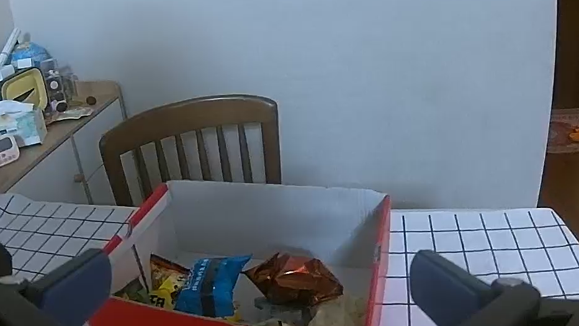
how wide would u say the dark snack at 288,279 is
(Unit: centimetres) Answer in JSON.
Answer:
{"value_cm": 5.0}
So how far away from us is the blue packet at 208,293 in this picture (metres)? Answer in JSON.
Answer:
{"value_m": 0.418}
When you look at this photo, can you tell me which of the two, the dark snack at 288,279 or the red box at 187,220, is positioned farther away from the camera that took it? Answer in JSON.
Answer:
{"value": "red box"}
